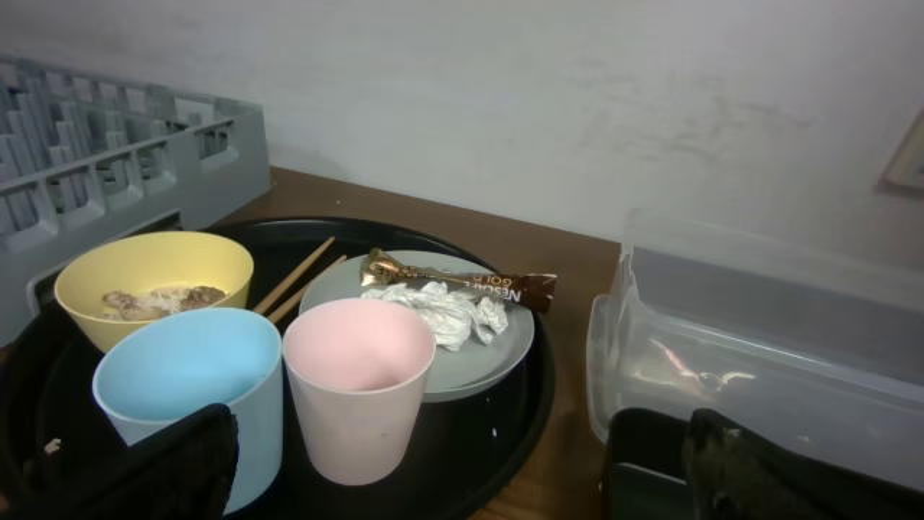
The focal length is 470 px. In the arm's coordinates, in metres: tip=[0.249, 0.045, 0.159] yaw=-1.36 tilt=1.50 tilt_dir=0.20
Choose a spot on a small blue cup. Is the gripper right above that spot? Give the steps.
Small blue cup: pixel (199, 360)
Going straight down, the gripper lands: below the picture
Gap right in the picture ≈ -0.122 m
Gap up in the picture ≈ 0.120 m
Picture right, in the arm's axes = (cos(yaw), sin(yaw)) = (cos(-1.36), sin(-1.36)) = (0.209, -0.978)
Picture up, in the arm's axes = (-sin(yaw), cos(yaw)) = (0.978, 0.209)
Move = gap right · picture right + gap up · picture up = -0.122 · (0.209, -0.978) + 0.120 · (0.978, 0.209) = (0.092, 0.144) m
Target = tip + move = (0.249, 0.045) + (0.092, 0.144) = (0.341, 0.189) m
Length of the move = √(0.092² + 0.144²) = 0.171 m
Lined up (within 0.02 m)? 0.171 ≥ 0.02, so no
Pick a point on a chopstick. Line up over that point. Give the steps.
Chopstick: pixel (293, 301)
Going straight down, the gripper lands: below the picture
Gap right in the picture ≈ -0.118 m
Gap up in the picture ≈ 0.260 m
Picture right, in the arm's axes = (cos(yaw), sin(yaw)) = (cos(-1.36), sin(-1.36)) = (0.209, -0.978)
Picture up, in the arm's axes = (-sin(yaw), cos(yaw)) = (0.978, 0.209)
Move = gap right · picture right + gap up · picture up = -0.118 · (0.209, -0.978) + 0.260 · (0.978, 0.209) = (0.230, 0.170) m
Target = tip + move = (0.249, 0.045) + (0.230, 0.170) = (0.479, 0.215) m
Length of the move = √(0.230² + 0.170²) = 0.286 m
Lined up to begin with (within 0.02 m)? 0.286 ≥ 0.02, so no
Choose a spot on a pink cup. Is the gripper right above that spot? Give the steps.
Pink cup: pixel (357, 344)
Going straight down, the gripper lands: below the picture
Gap right in the picture ≈ -0.044 m
Gap up in the picture ≈ 0.147 m
Picture right, in the arm's axes = (cos(yaw), sin(yaw)) = (cos(-1.36), sin(-1.36)) = (0.209, -0.978)
Picture up, in the arm's axes = (-sin(yaw), cos(yaw)) = (0.978, 0.209)
Move = gap right · picture right + gap up · picture up = -0.044 · (0.209, -0.978) + 0.147 · (0.978, 0.209) = (0.135, 0.074) m
Target = tip + move = (0.249, 0.045) + (0.135, 0.074) = (0.384, 0.119) m
Length of the move = √(0.135² + 0.074²) = 0.154 m
Lined up (within 0.02 m)? 0.154 ≥ 0.02, so no
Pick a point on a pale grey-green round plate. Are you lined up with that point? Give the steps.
Pale grey-green round plate: pixel (467, 370)
Going straight down, the gripper lands: below the picture
Gap right in the picture ≈ 0.029 m
Gap up in the picture ≈ 0.203 m
Picture right, in the arm's axes = (cos(yaw), sin(yaw)) = (cos(-1.36), sin(-1.36)) = (0.209, -0.978)
Picture up, in the arm's axes = (-sin(yaw), cos(yaw)) = (0.978, 0.209)
Move = gap right · picture right + gap up · picture up = 0.029 · (0.209, -0.978) + 0.203 · (0.978, 0.209) = (0.205, 0.014) m
Target = tip + move = (0.249, 0.045) + (0.205, 0.014) = (0.454, 0.059) m
Length of the move = √(0.205² + 0.014²) = 0.205 m
Lined up (within 0.02 m)? 0.205 ≥ 0.02, so no
